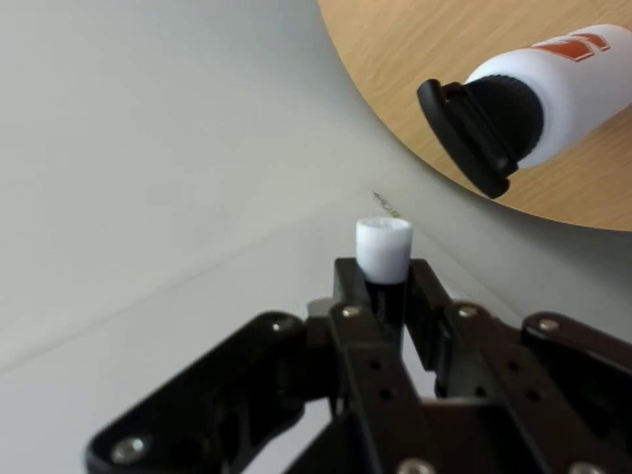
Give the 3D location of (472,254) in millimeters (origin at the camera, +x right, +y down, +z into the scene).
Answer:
(191, 21, 603)

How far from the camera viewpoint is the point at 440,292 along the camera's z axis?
143mm

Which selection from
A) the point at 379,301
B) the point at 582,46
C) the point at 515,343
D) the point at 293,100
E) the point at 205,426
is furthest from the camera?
the point at 293,100

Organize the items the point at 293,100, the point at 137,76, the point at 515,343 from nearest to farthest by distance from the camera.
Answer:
the point at 515,343
the point at 137,76
the point at 293,100

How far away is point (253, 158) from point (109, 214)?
193 mm

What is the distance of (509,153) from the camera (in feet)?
1.128

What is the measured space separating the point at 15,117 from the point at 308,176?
1.133 ft

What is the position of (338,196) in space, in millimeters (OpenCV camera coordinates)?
(26, -49, 590)

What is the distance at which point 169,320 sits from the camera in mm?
405

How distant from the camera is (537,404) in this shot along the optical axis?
0.088 metres

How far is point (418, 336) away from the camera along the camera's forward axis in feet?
0.497

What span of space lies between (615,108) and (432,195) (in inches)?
9.79

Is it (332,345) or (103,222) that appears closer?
(332,345)

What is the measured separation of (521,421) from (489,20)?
0.583m

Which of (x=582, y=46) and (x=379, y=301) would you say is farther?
(x=582, y=46)

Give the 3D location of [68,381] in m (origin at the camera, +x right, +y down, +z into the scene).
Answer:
(-0.183, 0.107, 0.347)

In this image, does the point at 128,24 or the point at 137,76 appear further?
the point at 128,24

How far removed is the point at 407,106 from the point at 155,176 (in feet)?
1.184

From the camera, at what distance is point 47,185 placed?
48.2 cm

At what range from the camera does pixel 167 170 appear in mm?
545

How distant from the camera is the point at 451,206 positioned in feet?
2.141

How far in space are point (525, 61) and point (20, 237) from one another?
0.450m

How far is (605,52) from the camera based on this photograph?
0.413m
